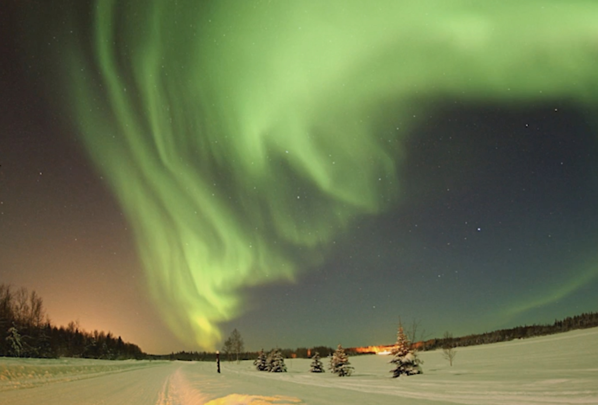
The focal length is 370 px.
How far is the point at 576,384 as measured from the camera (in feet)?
47.5

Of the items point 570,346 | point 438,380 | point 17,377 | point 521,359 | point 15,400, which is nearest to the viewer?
point 15,400

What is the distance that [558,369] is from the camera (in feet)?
77.6

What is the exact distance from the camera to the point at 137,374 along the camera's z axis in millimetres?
42781

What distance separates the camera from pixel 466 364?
130 feet

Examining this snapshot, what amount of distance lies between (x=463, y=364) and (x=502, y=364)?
7.71 meters

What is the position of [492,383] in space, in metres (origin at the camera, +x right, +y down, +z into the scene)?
(9.02, 8.48, 17.30)

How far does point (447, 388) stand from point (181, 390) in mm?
13862

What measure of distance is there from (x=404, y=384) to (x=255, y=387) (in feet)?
25.7

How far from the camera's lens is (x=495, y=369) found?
2848 centimetres

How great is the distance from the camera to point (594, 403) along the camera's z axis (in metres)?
10.2

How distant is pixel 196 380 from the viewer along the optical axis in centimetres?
2861

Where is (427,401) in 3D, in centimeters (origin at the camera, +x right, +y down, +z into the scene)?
(403, 624, 1157)

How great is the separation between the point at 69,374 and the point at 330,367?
26436 mm

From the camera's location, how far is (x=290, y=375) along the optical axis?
119ft

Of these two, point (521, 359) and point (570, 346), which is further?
point (570, 346)

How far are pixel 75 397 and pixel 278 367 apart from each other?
33.8 meters

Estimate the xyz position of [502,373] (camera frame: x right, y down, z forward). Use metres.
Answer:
(13.32, 11.22, 24.28)

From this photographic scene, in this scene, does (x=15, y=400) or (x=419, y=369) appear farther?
(x=419, y=369)

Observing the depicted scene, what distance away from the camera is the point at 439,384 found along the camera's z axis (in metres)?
18.2

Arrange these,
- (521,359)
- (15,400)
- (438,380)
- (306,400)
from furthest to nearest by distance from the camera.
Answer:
(521,359) → (438,380) → (15,400) → (306,400)

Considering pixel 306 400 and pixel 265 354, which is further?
pixel 265 354

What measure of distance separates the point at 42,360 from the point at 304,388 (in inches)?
1595
